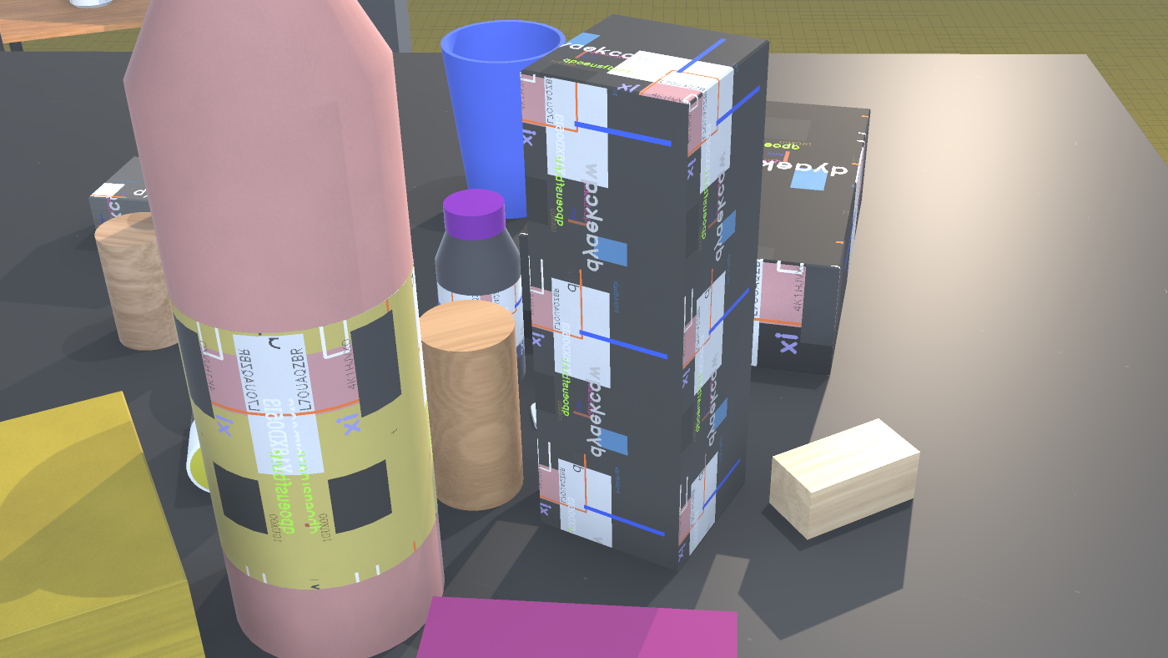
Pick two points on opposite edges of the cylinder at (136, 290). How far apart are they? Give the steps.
Actual size ~ 7.4 cm
Endpoints: (121, 216), (149, 350)
Apparent size = sqrt((149 - 121)**2 + (350 - 216)**2) = 137 px
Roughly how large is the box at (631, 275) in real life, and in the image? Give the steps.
Actual size ~ 22.4 cm
Endpoints: (617, 548), (646, 20)
Apparent size = sqrt((646 - 617)**2 + (548 - 20)**2) = 529 px
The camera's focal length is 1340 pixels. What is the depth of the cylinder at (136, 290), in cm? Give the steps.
Depth = focal length * actual size / apparent size = 1340 * 7.4 / 137 = 72.4 cm
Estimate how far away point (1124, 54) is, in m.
3.53
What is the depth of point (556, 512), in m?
0.59
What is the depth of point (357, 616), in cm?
52.1
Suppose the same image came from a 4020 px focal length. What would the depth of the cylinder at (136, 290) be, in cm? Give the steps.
Depth = focal length * actual size / apparent size = 4020 * 7.4 / 137 = 217.1 cm
